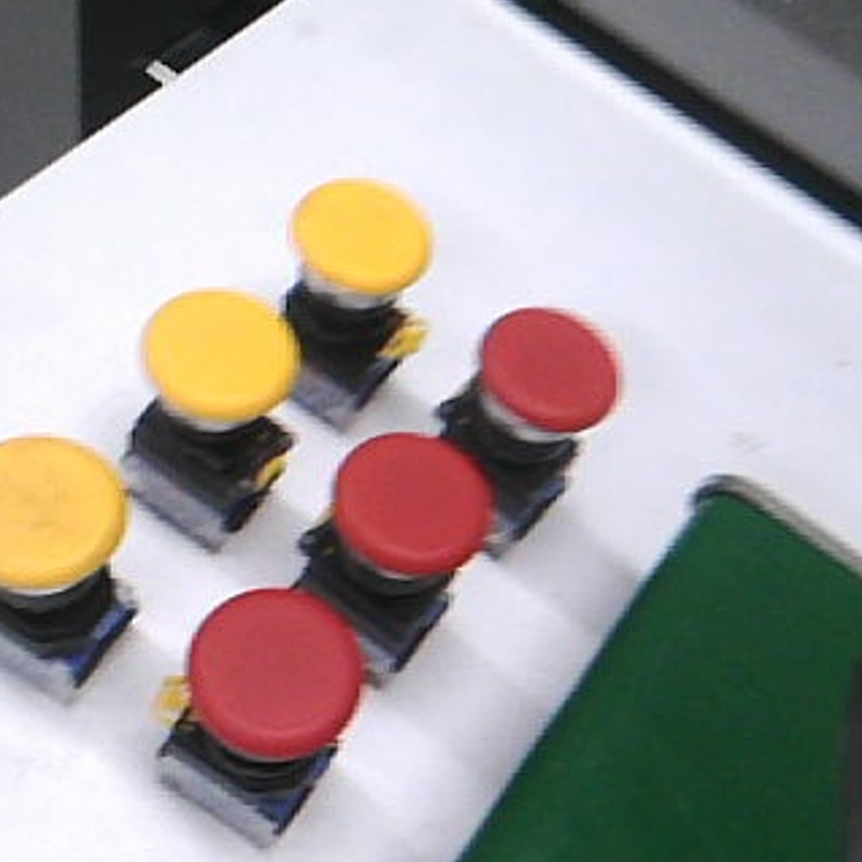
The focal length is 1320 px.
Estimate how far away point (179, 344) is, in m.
0.317
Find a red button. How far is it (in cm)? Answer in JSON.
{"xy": [274, 657], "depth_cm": 28.1}
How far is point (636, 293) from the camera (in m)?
0.454
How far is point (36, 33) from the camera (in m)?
0.754
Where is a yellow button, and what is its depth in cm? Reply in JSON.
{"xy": [33, 503], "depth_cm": 28.9}
